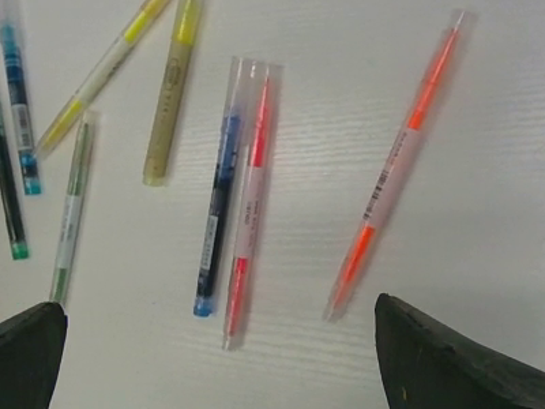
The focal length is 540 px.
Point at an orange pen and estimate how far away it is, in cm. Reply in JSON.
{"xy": [398, 171], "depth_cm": 24.5}
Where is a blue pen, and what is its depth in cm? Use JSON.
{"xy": [218, 190], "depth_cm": 28.7}
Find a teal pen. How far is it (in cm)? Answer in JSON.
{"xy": [18, 89], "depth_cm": 35.0}
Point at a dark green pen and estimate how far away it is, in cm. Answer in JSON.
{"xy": [4, 176], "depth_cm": 36.1}
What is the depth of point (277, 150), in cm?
27.5
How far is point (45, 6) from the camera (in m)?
0.337
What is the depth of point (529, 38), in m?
0.220
